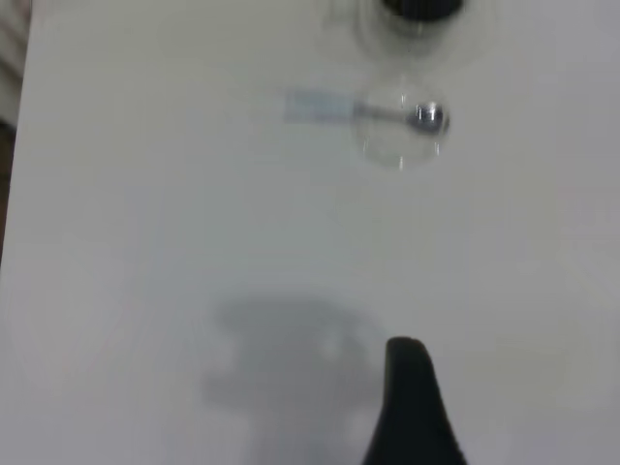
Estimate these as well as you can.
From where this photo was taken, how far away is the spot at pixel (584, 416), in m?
Around 0.49 m
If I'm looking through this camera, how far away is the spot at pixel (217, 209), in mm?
Around 537 mm
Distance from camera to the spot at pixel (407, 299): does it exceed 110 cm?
Nope
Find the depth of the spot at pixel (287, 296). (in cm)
Around 52 cm
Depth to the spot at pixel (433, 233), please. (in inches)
Around 21 in
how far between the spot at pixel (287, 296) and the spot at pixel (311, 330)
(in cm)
Around 4 cm
